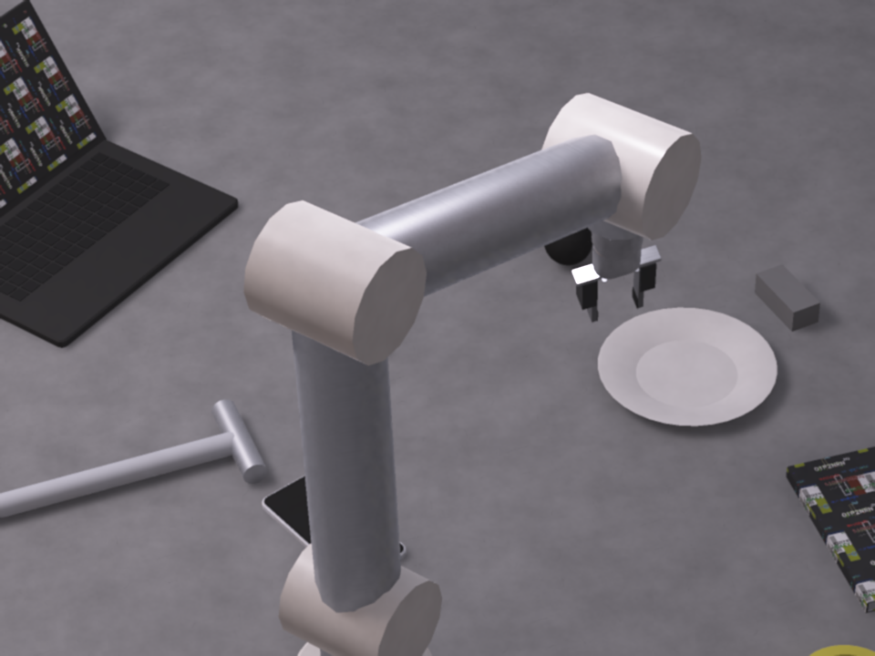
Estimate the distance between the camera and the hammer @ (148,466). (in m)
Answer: 2.89
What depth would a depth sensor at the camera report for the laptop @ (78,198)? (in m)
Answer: 3.25
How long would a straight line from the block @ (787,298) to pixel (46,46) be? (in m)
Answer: 0.94
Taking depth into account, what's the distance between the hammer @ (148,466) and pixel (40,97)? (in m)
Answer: 0.60
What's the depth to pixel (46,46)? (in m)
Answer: 3.29
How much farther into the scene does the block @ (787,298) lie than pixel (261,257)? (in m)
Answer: 0.77
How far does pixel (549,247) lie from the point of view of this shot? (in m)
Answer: 3.14
